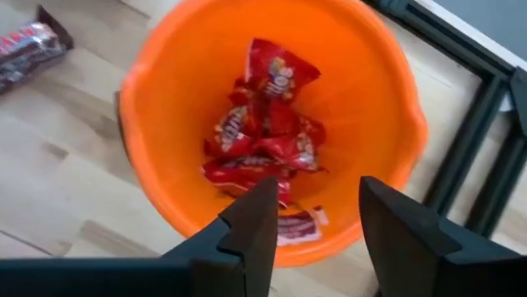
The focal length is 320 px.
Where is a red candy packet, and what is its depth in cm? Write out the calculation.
Pixel: (280, 72)
Endpoints: (248, 58), (303, 86)
Size in the image = sqrt((303 - 248)^2 + (86 - 58)^2) = 62 px
Physical size: about 5.1 cm
Distance from the camera = focal length * physical size / size in the image = 320 * 5.1 / 62 = 26.3 cm
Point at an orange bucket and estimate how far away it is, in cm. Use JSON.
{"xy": [284, 8], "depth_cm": 20.1}
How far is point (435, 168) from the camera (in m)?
0.333
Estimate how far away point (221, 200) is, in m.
0.224
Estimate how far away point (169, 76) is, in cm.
18.9
